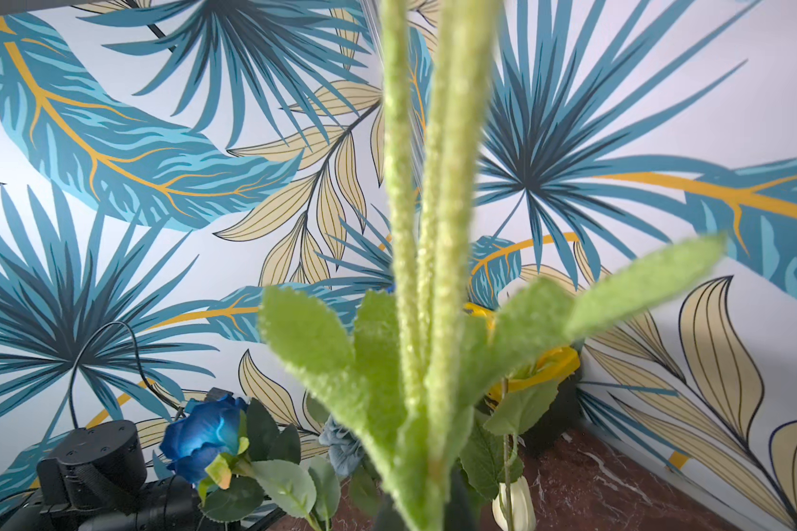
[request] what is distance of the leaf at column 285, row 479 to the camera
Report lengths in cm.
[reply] Roughly 24.8cm.
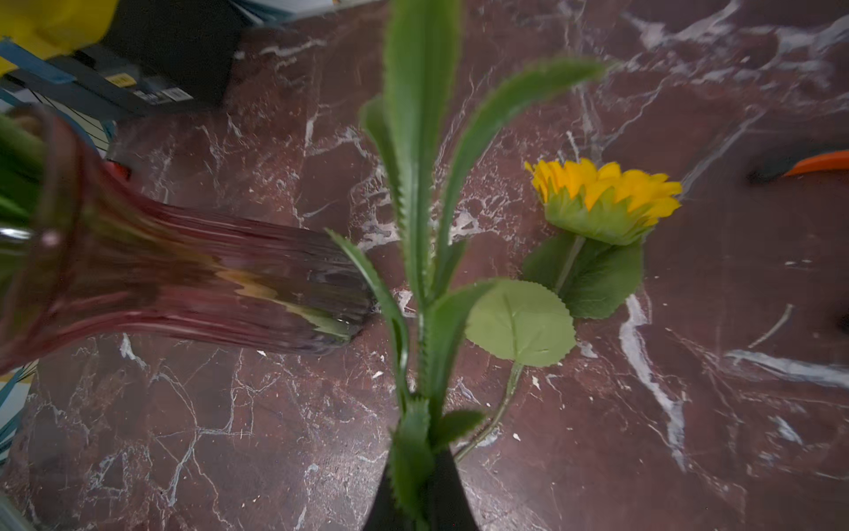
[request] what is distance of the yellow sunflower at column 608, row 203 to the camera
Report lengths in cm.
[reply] Roughly 17.9cm.
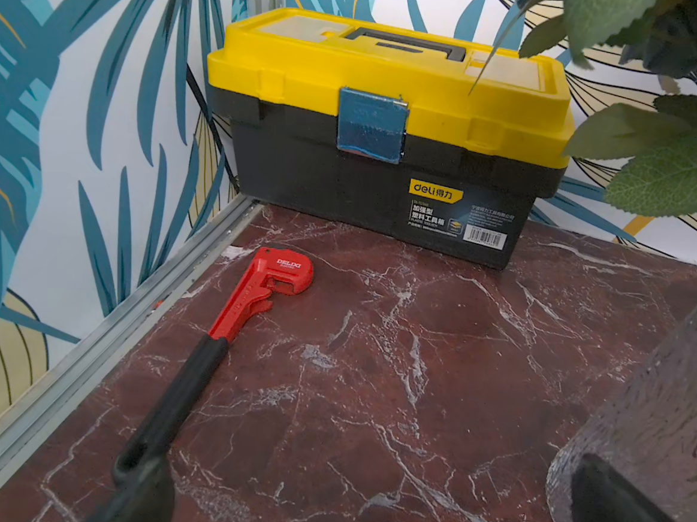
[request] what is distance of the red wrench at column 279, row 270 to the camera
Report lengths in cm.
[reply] Roughly 37.9cm.
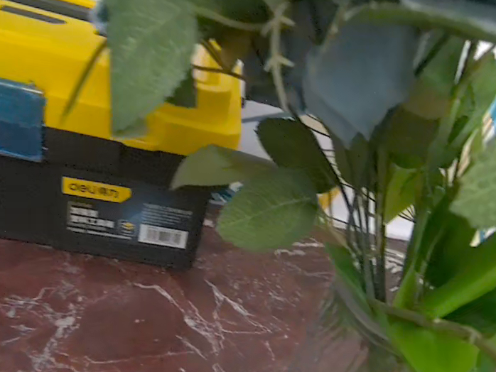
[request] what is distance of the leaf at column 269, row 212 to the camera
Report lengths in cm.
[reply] Roughly 19.2cm.
